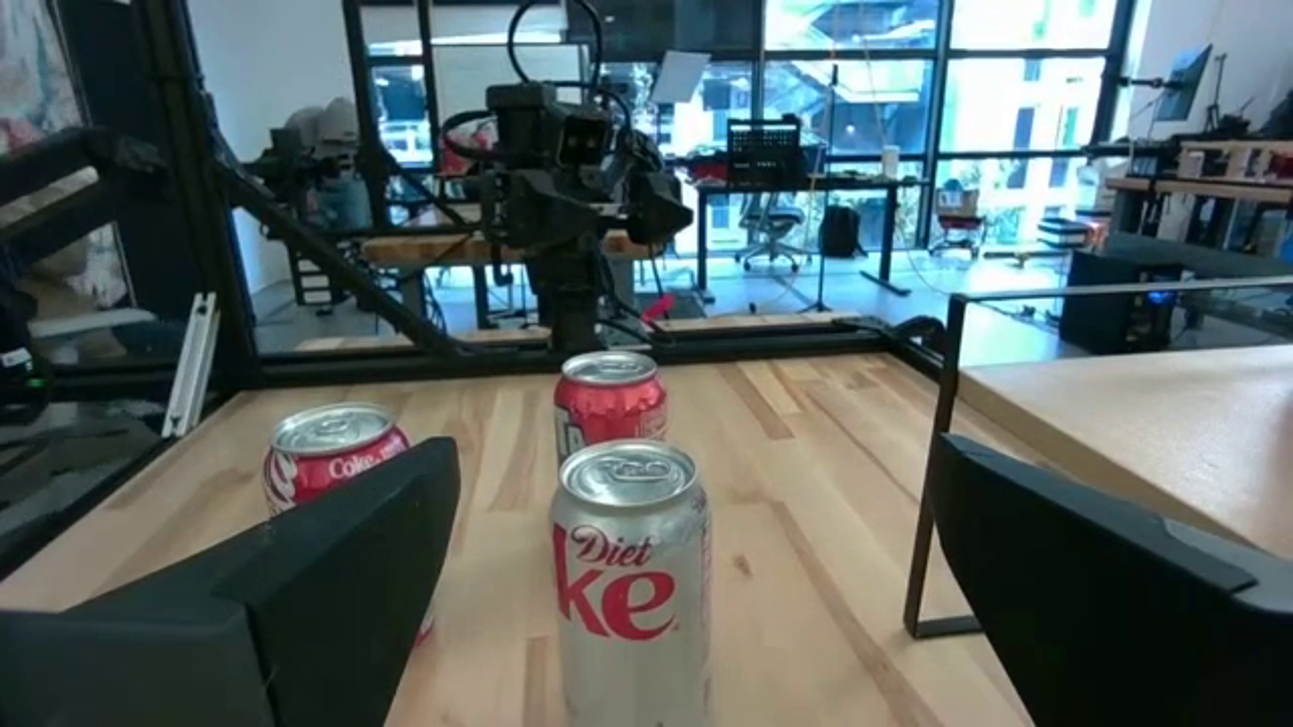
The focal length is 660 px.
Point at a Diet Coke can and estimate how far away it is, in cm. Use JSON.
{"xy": [631, 505], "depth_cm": 23.4}
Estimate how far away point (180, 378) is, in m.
0.609
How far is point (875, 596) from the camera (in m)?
0.370
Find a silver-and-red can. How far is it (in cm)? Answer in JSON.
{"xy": [613, 402], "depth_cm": 35.5}
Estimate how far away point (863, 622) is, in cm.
35.1
